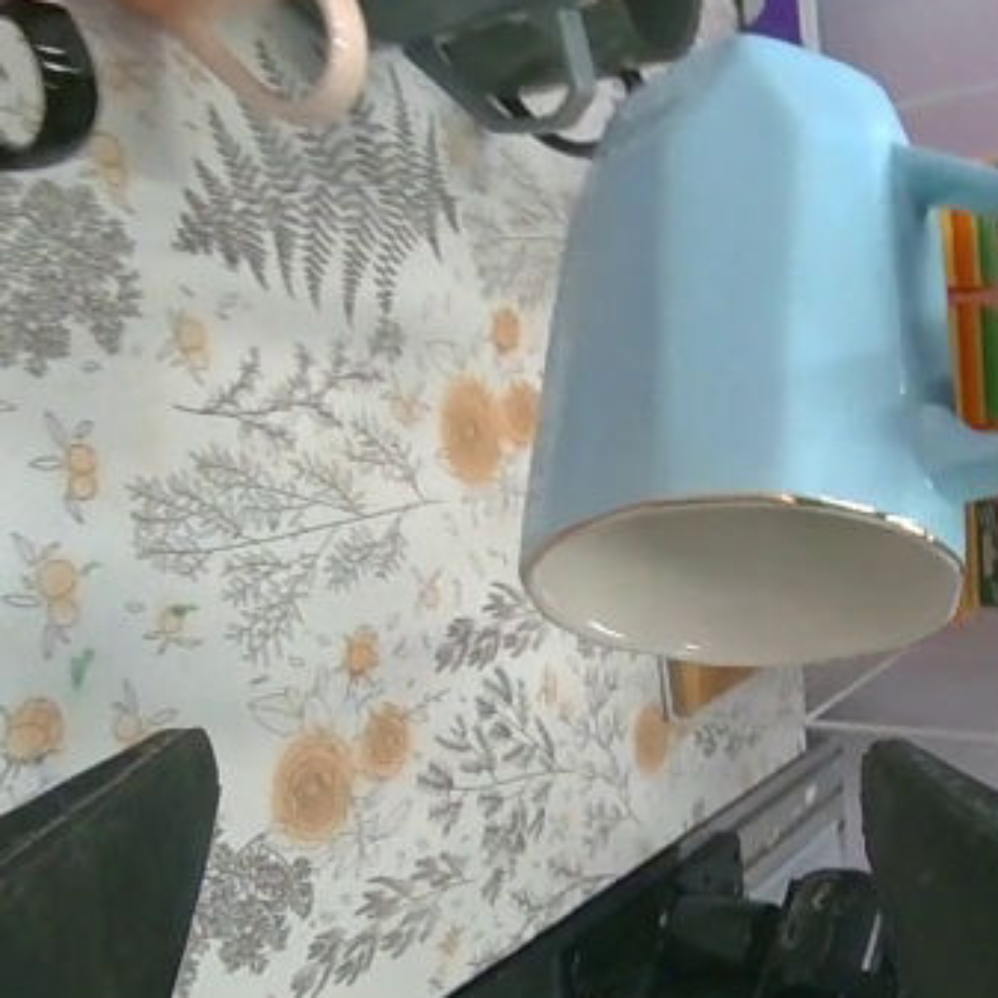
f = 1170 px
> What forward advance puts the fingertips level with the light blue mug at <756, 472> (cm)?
The light blue mug at <756, 472>: 5 cm.
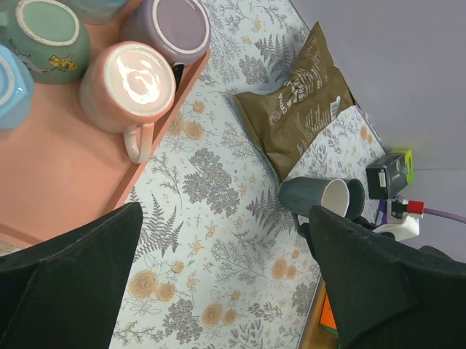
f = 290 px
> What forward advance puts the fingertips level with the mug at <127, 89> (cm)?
The mug at <127, 89>: 16 cm.
